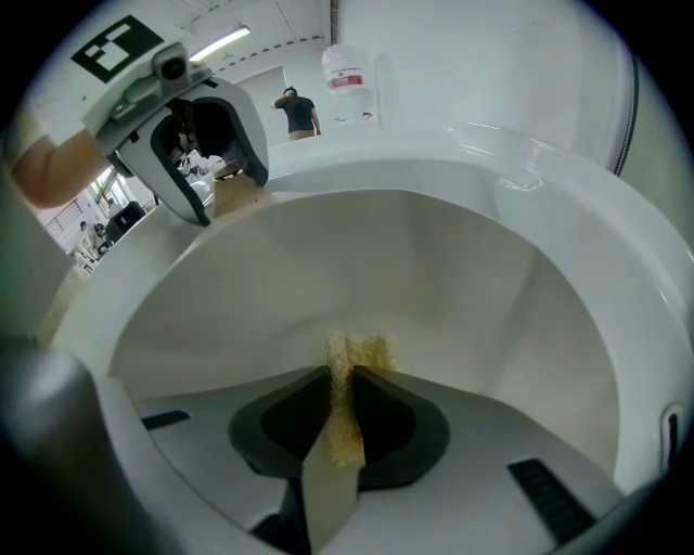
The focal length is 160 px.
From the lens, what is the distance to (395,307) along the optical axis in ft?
0.456

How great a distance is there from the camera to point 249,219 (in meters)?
0.102

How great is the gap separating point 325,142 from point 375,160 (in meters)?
0.174

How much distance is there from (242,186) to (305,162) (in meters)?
0.144

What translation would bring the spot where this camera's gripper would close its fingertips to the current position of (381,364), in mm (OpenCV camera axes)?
(36, 12, 11)

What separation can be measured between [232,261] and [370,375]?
116mm

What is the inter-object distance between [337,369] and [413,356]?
0.062m

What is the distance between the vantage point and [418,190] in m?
0.144

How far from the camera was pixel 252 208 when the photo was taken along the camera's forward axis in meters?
0.106

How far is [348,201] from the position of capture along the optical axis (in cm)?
11.6

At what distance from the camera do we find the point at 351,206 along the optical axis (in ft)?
0.386

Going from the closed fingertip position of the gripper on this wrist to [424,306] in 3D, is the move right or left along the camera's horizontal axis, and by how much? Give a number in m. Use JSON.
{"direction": "right", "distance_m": 0.076}

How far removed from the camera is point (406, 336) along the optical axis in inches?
5.09

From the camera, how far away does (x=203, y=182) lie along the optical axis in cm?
17.4

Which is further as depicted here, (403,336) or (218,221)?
(403,336)

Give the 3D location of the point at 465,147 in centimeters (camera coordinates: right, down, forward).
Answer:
(22.1, -24.2, 20.9)

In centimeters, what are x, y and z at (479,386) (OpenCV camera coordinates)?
(11.1, 8.6, 9.7)

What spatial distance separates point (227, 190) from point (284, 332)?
13.4 cm

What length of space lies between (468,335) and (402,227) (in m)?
0.105

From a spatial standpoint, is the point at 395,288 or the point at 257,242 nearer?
the point at 257,242

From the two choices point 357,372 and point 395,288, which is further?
point 395,288

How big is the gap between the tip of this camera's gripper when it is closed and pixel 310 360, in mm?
25

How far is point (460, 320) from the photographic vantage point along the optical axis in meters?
0.119

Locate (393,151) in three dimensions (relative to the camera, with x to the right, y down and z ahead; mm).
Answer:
(75, -199, 208)
